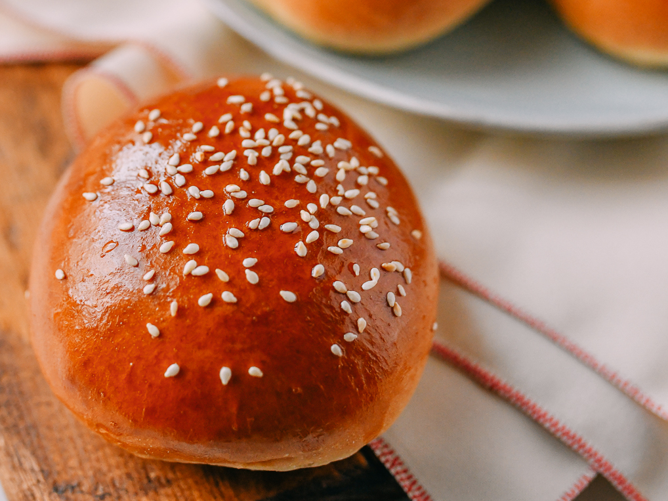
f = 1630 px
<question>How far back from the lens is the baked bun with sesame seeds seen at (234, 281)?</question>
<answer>The baked bun with sesame seeds seen at (234, 281) lies at roughly 35.9 centimetres from the camera.</answer>
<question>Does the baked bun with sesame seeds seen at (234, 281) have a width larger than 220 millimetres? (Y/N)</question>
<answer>N.</answer>
